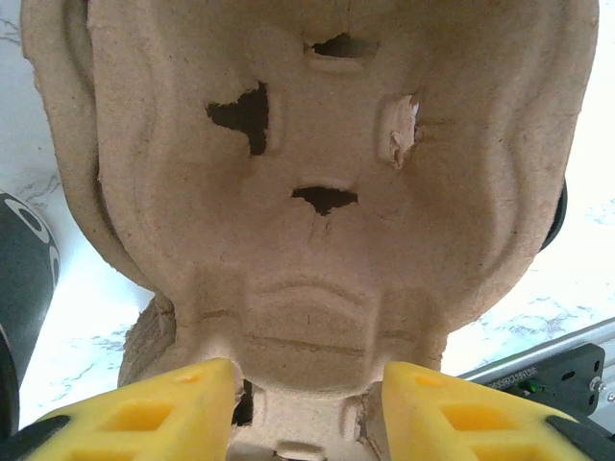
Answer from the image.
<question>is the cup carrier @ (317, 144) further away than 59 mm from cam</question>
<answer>yes</answer>
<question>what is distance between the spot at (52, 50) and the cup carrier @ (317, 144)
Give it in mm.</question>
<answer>About 76 mm apart.</answer>
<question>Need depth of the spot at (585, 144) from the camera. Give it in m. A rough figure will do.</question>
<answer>0.27 m from the camera.</answer>
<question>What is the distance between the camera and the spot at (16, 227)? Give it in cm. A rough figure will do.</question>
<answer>About 12 cm.</answer>
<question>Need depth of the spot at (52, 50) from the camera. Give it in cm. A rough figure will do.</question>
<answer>It's about 8 cm away.</answer>
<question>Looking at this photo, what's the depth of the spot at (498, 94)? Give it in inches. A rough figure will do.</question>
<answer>The camera is 3 in from the spot at (498, 94).</answer>
